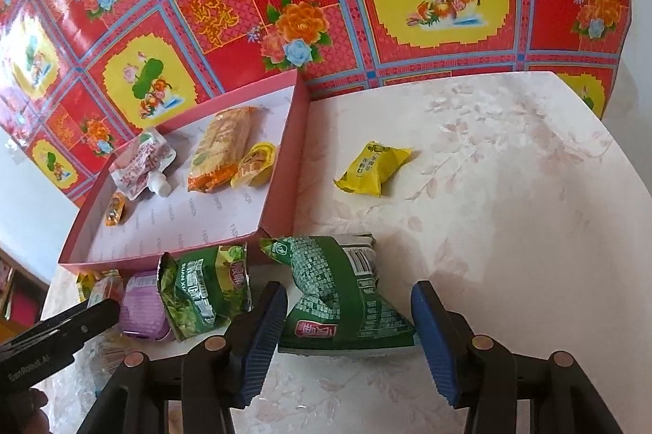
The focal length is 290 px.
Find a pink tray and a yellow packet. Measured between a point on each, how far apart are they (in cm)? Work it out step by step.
Pink tray: pixel (284, 189), depth ≈ 15.9 cm
Yellow packet: pixel (373, 168), depth ≈ 15.5 cm
Difference in the image plane ≈ 5.1 cm
Depth difference = 15.9 − 15.5 = 0.4 cm
Distance = √(difference in the image plane² + depth difference²) = √(5.1² + 0.4²) = 5.1 cm
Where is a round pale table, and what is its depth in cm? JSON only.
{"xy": [513, 227], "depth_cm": 12.7}
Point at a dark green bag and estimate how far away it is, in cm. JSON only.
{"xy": [344, 297], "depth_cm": 9.5}
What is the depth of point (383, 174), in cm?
15.9
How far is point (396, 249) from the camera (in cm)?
14.1
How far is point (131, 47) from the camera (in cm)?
18.2
